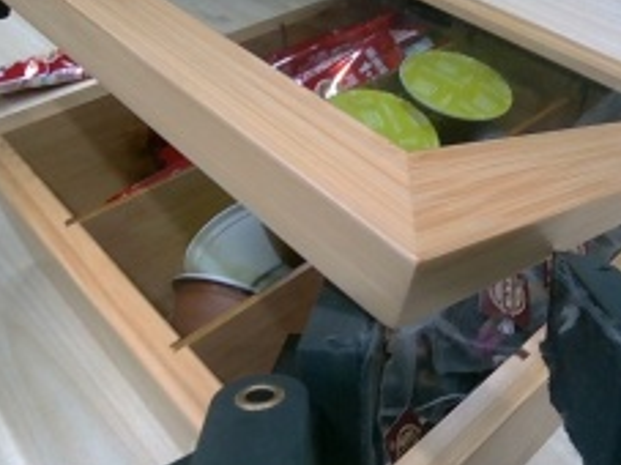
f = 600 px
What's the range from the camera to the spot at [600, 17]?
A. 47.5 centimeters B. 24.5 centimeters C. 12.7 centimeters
A
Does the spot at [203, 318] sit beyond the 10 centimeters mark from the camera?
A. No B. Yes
B
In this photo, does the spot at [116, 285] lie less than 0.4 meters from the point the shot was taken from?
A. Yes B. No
A
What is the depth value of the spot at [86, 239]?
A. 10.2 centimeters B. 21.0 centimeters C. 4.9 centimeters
B
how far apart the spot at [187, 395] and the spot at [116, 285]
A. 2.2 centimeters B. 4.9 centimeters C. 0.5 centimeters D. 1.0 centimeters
B
